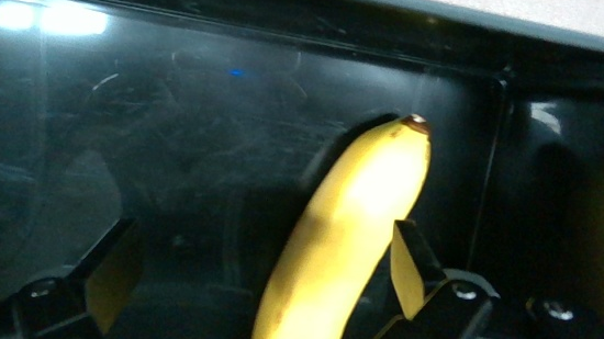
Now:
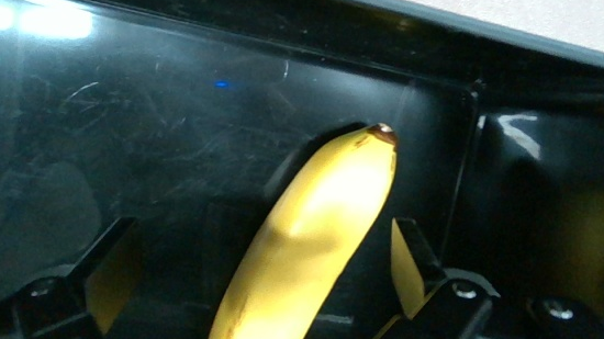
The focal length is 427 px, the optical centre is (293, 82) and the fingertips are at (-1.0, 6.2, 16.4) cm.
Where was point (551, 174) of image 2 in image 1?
[583, 159]
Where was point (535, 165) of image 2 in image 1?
[567, 150]
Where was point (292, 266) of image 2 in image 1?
[335, 252]
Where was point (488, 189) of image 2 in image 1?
[519, 173]
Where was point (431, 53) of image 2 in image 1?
[459, 46]
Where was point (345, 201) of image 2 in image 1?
[382, 189]
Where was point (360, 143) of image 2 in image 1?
[395, 134]
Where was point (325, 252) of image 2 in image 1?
[365, 239]
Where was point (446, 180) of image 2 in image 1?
[477, 166]
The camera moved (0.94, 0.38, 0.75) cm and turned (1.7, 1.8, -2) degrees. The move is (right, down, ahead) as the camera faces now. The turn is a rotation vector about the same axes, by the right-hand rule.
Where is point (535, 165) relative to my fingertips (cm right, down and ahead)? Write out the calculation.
Match in image 1: (567, 150)
Lens distortion: small
Without the rotation = (567, 150) rotated by (-1.7, -1.8, 2) degrees = (547, 171)
Disparity in x = 547 - 535 = 12 px
Pixels from centre = 547 - 293 = 254 px
Depth = (focal length * move right - pixels from centre * move ahead) / disparity = (427 * 0.94 - 254 * 0.75) / 12 = (401.38 - 190.5) / 12 = 210.88 / 12 = 17.6 cm
Right of the camera = (x - centre x) * depth / focal length = (535 - 293) * 17.6 / 427 = 10.0 cm
Down from the camera = (y - centre y) * depth / focal length = (165 - 82) * 17.6 / 427 = 3.4 cm
From the fingertips = (right, down, depth) - fingertips = (10.0, 3.4, 17.6) - (-1.0, 6.2, 16.4) = (11.0, -2.8, 1.2) cm
Would closing now pinch that exact spot? no
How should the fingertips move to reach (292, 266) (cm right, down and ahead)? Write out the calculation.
Match in image 1: (335, 252)
Lens distortion: small
Without the rotation = (335, 252) rotated by (-1.7, -1.8, 2) degrees = (316, 268)
Disparity in x = 316 - 292 = 24 px
Pixels from centre = 316 - 293 = 23 px
Depth = (focal length * move right - pixels from centre * move ahead) / disparity = (427 * 0.94 - 23 * 0.75) / 24 = (401.38 - 17.25) / 24 = 384.13 / 24 = 16.0 cm
Right of the camera = (x - centre x) * depth / focal length = (292 - 293) * 16.0 / 427 = 0.0 cm
Down from the camera = (y - centre y) * depth / focal length = (266 - 82) * 16.0 / 427 = 6.9 cm
From the fingertips = (right, down, depth) - fingertips = (0.0, 6.9, 16.0) - (-1.0, 6.2, 16.4) = (1.0, 0.7, -0.4) cm
Would closing now pinch that exact spot? yes
